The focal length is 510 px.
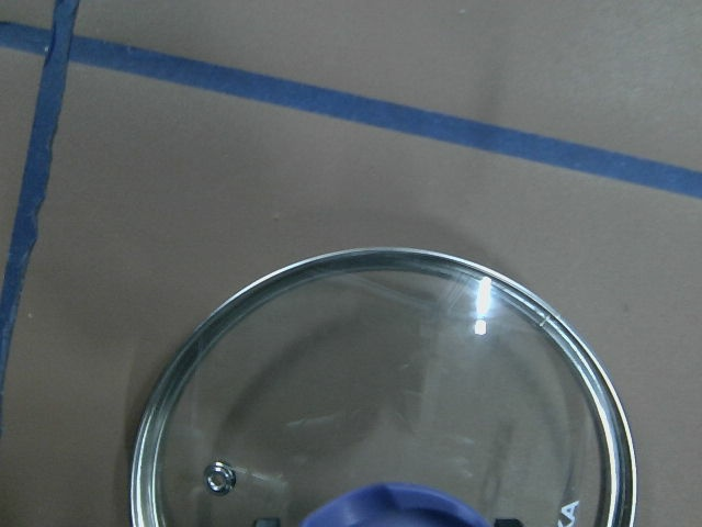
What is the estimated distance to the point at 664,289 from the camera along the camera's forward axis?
0.195 meters

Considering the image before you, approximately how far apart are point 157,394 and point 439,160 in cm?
14.0

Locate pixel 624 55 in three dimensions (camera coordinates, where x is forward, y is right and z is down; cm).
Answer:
(19.1, 10.2, -7.9)

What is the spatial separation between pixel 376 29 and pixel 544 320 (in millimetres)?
126

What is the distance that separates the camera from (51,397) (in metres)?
0.198

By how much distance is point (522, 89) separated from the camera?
0.191 m

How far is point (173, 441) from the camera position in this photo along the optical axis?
197 mm

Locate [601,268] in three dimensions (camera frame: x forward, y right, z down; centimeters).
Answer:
(19.5, 9.6, 0.1)

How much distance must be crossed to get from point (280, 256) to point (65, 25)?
11.8cm

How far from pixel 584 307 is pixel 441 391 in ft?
0.208

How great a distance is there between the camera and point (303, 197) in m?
0.194

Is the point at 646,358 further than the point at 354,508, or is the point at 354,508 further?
the point at 646,358

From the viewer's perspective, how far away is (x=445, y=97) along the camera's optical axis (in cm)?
19.2

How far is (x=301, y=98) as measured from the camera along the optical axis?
19.2cm

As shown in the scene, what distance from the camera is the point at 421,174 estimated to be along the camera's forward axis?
193 millimetres

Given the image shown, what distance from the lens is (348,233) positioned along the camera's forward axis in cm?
19.4

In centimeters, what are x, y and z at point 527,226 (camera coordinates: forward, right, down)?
(19.4, 6.7, -1.5)

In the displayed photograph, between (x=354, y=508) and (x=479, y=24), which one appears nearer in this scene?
(x=354, y=508)

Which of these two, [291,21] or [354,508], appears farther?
[291,21]

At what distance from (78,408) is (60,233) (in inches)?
2.69

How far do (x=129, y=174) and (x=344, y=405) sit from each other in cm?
12.1
